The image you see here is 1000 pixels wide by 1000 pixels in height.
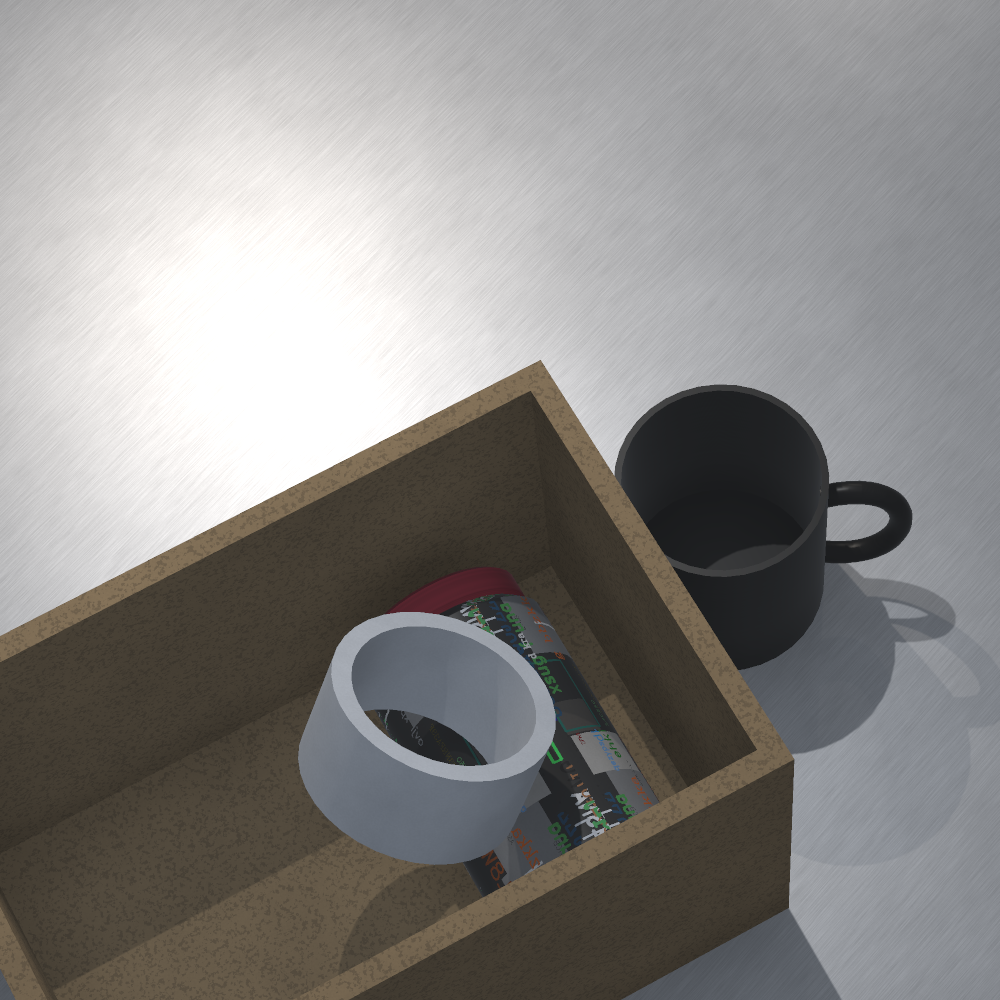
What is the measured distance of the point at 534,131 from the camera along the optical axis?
5.334 feet

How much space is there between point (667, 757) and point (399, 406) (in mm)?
214

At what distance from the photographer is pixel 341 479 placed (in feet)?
4.460

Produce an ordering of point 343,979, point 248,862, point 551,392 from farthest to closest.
point 248,862, point 551,392, point 343,979

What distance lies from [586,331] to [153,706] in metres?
0.286

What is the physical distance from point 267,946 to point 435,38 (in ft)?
1.526

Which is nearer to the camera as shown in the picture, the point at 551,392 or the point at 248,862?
the point at 551,392

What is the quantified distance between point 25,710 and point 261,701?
5.43 inches

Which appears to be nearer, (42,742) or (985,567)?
(42,742)

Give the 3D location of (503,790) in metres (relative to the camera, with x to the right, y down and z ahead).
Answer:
(0.001, 0.112, 1.319)

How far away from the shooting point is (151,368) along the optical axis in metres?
1.582

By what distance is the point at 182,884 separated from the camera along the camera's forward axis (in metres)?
1.466

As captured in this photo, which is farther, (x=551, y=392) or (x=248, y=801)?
(x=248, y=801)

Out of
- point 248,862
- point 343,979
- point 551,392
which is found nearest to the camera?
point 343,979

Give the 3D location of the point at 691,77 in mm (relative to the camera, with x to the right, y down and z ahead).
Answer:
(92, -202, 1633)

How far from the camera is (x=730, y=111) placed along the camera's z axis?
1.624m

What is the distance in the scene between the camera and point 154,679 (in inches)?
55.68

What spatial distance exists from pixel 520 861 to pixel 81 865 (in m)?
0.210

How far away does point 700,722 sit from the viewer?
1.375 meters

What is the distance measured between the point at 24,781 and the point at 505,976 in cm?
23.5

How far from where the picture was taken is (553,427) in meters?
1.364

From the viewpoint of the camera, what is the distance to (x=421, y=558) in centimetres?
144.8

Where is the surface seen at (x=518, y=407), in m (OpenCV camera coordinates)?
(0.007, -0.037, 1.378)
